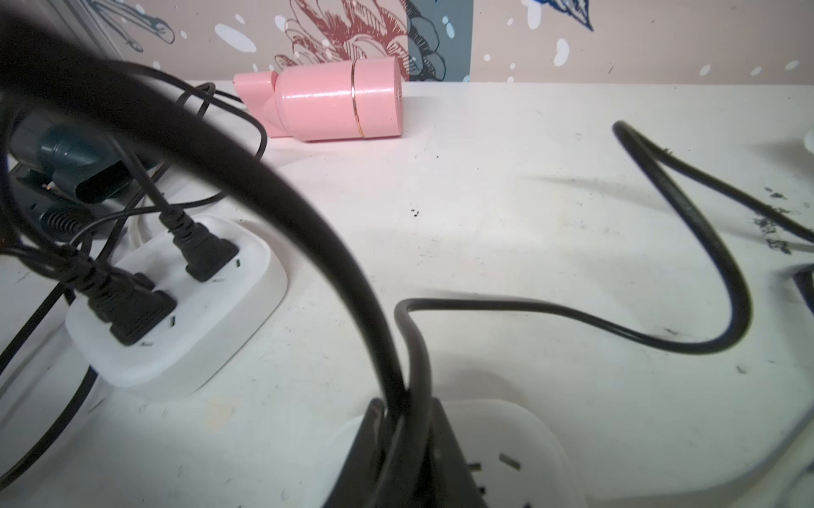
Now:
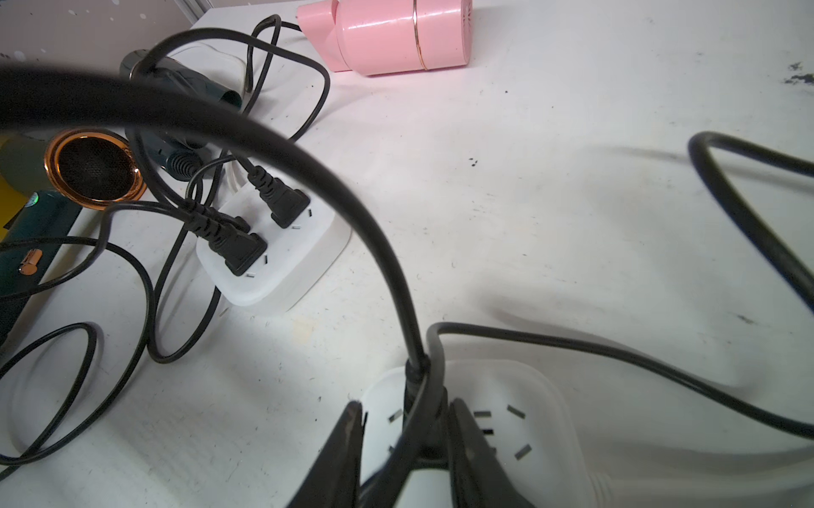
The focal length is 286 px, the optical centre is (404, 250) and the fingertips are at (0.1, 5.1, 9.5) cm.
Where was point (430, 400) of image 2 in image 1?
[417, 433]
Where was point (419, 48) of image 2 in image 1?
[357, 116]
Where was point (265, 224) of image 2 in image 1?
[176, 279]
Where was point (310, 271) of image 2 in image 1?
[234, 333]
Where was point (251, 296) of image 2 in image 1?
[145, 371]
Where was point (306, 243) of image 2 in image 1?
[231, 296]
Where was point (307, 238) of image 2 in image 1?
[232, 291]
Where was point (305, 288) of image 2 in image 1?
[226, 356]
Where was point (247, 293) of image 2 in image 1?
[140, 367]
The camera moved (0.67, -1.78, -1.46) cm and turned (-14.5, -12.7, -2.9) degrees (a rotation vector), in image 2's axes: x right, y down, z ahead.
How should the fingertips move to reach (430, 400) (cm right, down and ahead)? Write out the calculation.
In image 1: (417, 433)
Lens distortion: small
With the camera's turn undone = (417, 433) rotated by (14.5, 12.7, 2.9) degrees = (470, 349)
Disparity in y = 349 - 400 = -51 px
Pixels from centre = 349 - 250 = 99 px
Depth = (focal length * move down - pixels from centre * move ahead) / disparity = (286 * (-1.78) - 99 * (-1.46)) / (-51) = (-509.08 - (-144.54)) / (-51) = -364.54 / (-51) = 7.1 cm
Right of the camera: about 0.6 cm
Down from the camera: about 3.5 cm
From the fingertips = (right, down, depth) - fingertips = (0.6, 3.5, 7.1) - (0.1, 5.1, 9.5) = (0.5, -1.6, -2.4) cm
Would the fingertips close on that exact spot? no
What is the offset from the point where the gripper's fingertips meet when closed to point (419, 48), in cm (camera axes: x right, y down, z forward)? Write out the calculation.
In image 1: (357, 116)
Lens distortion: small
With the camera's turn undone = (357, 116) rotated by (14.5, 12.7, 2.9) degrees = (429, 14)
Disparity in y = 14 - 48 = -34 px
Pixels from centre = 14 - 250 = -236 px
Depth = (focal length * move down - pixels from centre * move ahead) / disparity = (286 * (-1.78) - (-236) * (-1.46)) / (-34) = (-509.08 - 344.56) / (-34) = -853.64 / (-34) = 25.1 cm
Right of the camera: about 1.3 cm
Down from the camera: about -16.6 cm
From the fingertips = (right, down, depth) - fingertips = (1.3, -16.6, 25.1) - (0.1, 5.1, 9.5) = (1.2, -21.7, 15.6) cm
Would the fingertips close on that exact spot? no
